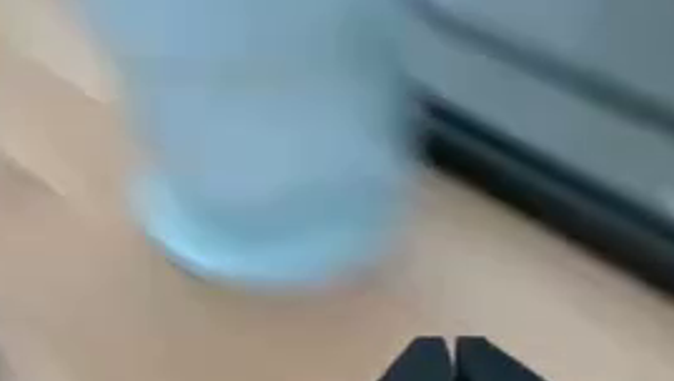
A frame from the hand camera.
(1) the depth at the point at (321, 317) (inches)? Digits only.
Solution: 11.5
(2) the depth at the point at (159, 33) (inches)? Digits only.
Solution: 8.8
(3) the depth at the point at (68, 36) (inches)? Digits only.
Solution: 17.0
